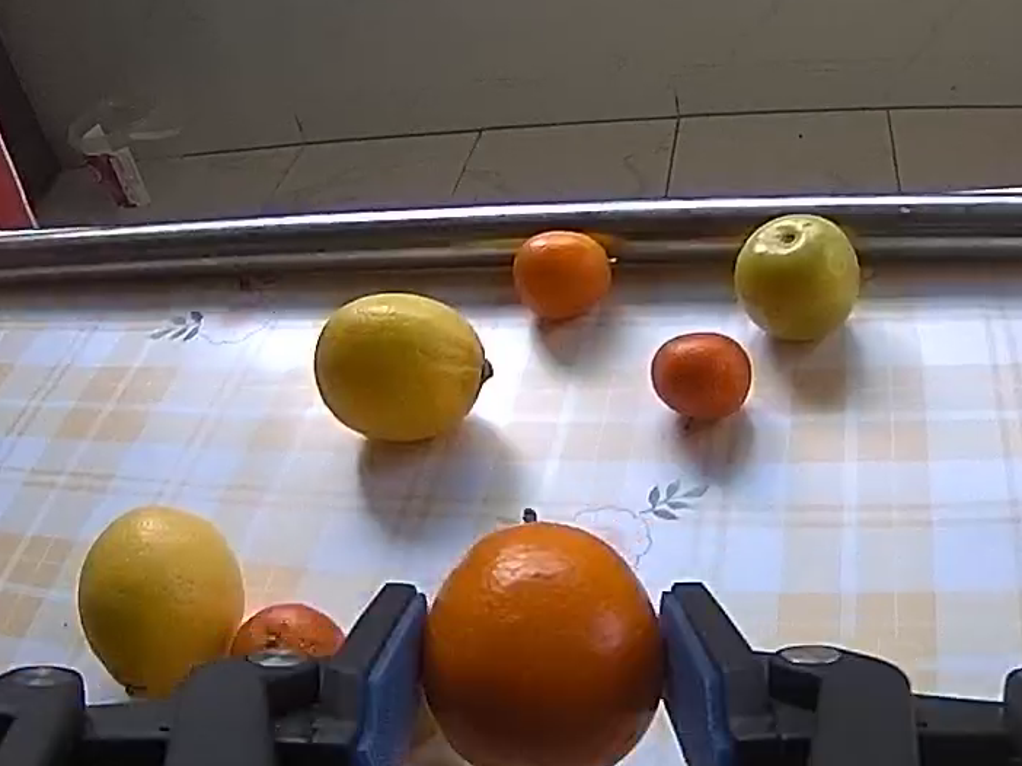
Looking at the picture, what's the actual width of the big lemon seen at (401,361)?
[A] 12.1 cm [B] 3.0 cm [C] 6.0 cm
C
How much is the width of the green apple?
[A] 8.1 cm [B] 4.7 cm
B
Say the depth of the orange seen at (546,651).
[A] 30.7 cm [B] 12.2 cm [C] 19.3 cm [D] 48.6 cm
B
